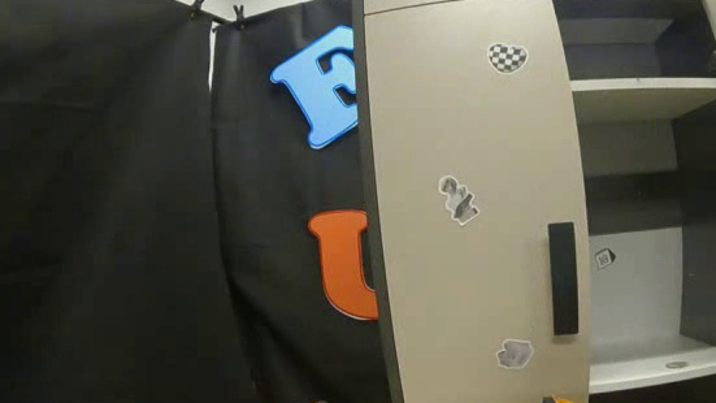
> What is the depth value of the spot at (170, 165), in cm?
91.7 centimetres.
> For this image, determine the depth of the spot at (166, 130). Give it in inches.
36.0 inches.
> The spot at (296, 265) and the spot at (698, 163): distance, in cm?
90.4 centimetres.
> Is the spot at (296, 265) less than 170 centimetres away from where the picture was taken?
Yes.
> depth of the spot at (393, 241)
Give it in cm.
49.6 centimetres.
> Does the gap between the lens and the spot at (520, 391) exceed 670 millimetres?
No.
